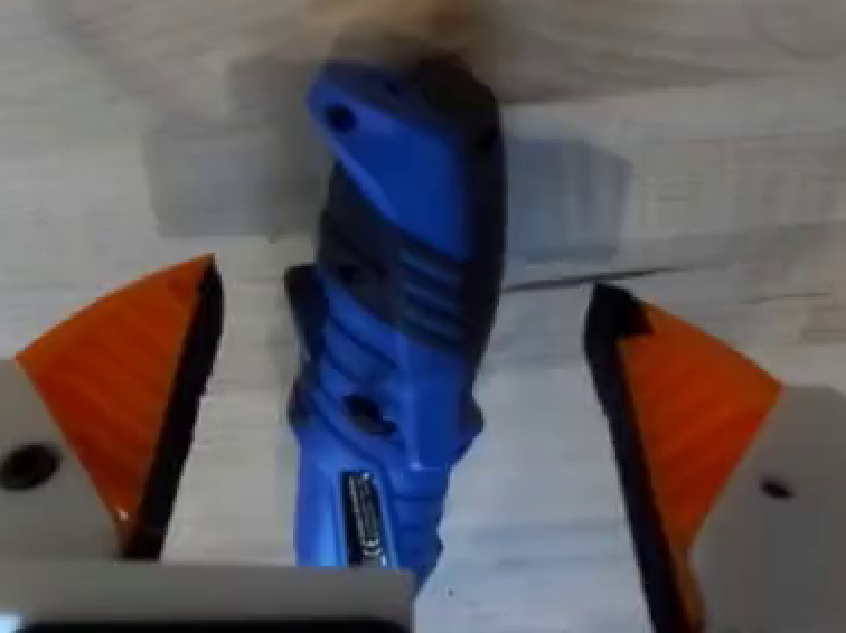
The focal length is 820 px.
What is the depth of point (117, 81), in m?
0.208
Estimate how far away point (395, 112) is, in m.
0.175
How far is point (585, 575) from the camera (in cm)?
32.1
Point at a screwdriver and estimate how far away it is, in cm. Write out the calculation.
Location: (395, 325)
Edges: (291, 305), (490, 330)
Size in the image = √((490 - 291)² + (330 - 305)²) = 201 px
Actual size ≈ 5.2 cm
Depth = focal length · actual size / size in the image = 820 · 5.2 / 201 = 21.2 cm
